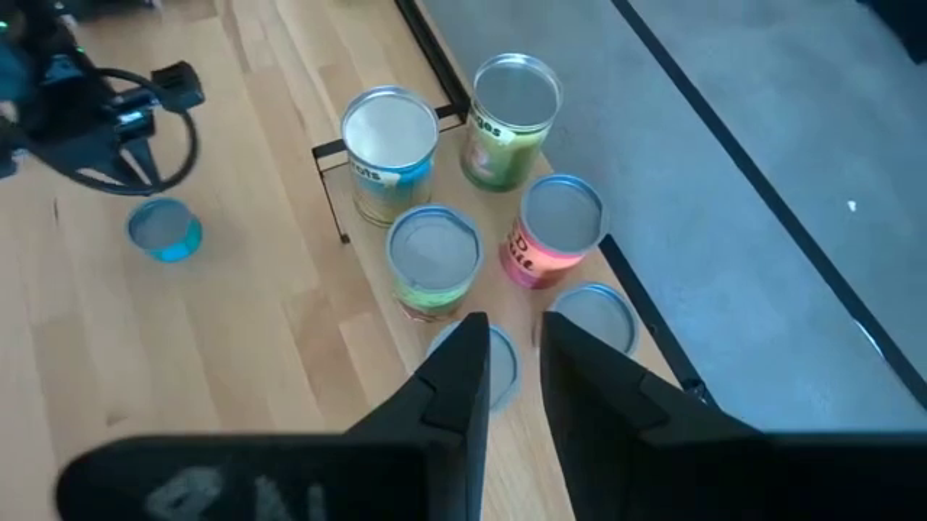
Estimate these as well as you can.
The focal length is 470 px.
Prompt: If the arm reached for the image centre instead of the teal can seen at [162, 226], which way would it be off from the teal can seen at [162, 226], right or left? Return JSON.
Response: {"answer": "right"}

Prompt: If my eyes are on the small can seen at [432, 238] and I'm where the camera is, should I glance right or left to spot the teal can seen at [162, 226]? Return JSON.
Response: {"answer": "left"}

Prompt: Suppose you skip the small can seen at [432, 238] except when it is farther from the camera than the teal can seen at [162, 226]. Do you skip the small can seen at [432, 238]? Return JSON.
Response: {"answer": "yes"}

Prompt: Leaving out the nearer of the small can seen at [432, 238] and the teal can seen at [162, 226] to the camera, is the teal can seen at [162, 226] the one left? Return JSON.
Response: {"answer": "yes"}

